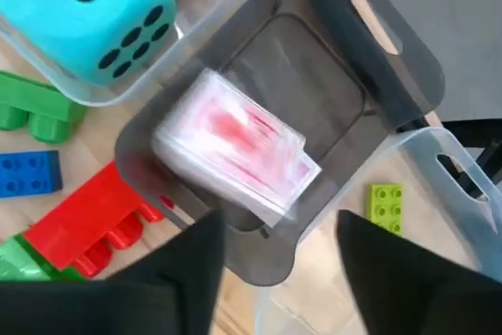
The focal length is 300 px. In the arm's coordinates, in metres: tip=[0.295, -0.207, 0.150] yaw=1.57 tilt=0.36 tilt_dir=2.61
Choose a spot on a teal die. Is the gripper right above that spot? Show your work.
Teal die: pixel (99, 36)
Where the gripper would land: (238, 185)
Gap right in the image ≈ -0.082 m
Gap up in the image ≈ 0.087 m
Image right, in the arm's axes = (cos(yaw), sin(yaw)) = (cos(1.57), sin(1.57)) = (0.001, 1.000)
Image up, in the arm's axes = (-sin(yaw), cos(yaw)) = (-1.000, 0.001)
Move = gap right × image right + gap up × image up = -0.082 × (0.001, 1.000) + 0.087 × (-1.000, 0.001) = (-0.087, -0.082) m
New position = tip + move = (0.295, -0.207) + (-0.087, -0.082) = (0.208, -0.289) m
Length of the move = √((-0.087)² + (-0.082)²) = 0.120 m
Lined up (within 0.02 m)? 0.120 ≥ 0.02, so no
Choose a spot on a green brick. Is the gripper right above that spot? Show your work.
Green brick: pixel (385, 204)
Where the gripper would land: (238, 185)
Gap right in the image ≈ 0.142 m
Gap up in the image ≈ -0.023 m
Image right, in the arm's axes = (cos(yaw), sin(yaw)) = (cos(1.57), sin(1.57)) = (0.001, 1.000)
Image up, in the arm's axes = (-sin(yaw), cos(yaw)) = (-1.000, 0.001)
Move = gap right × image right + gap up × image up = 0.142 × (0.001, 1.000) + (-0.023) × (-1.000, 0.001) = (0.023, 0.142) m
New position = tip + move = (0.295, -0.207) + (0.023, 0.142) = (0.318, -0.065) m
Length of the move = √(0.023² + 0.142²) = 0.144 m
Lined up (within 0.02 m)? 0.144 ≥ 0.02, so no
